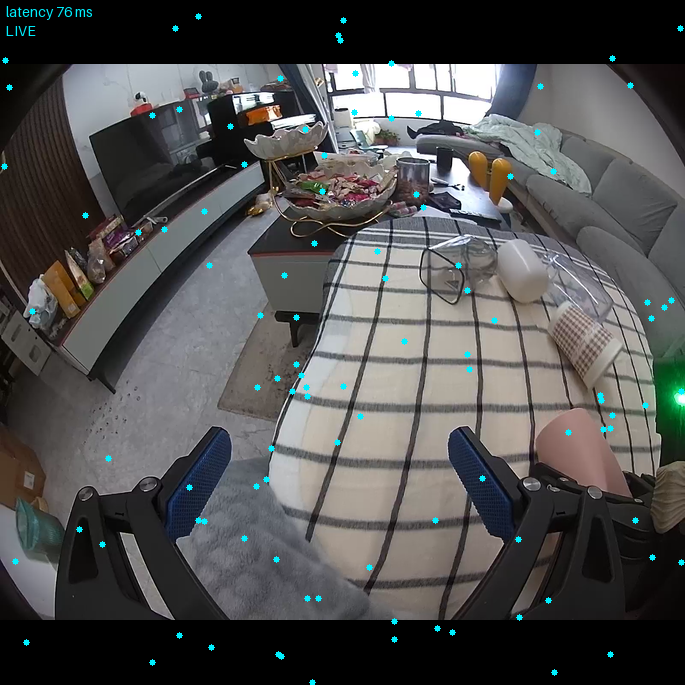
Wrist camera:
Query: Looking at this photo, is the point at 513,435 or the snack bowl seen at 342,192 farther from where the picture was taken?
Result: snack bowl seen at 342,192
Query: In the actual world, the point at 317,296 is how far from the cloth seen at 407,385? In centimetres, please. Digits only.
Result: 48.8
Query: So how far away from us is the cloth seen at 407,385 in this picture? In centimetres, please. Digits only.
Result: 24.5
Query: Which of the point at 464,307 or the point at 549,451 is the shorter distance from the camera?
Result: point at 549,451
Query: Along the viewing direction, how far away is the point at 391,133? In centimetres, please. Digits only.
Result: 315.8
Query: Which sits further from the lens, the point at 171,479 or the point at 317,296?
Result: point at 317,296
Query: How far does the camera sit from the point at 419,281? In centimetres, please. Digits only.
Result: 33.0
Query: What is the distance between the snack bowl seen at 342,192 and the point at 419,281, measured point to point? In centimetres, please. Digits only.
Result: 38.8
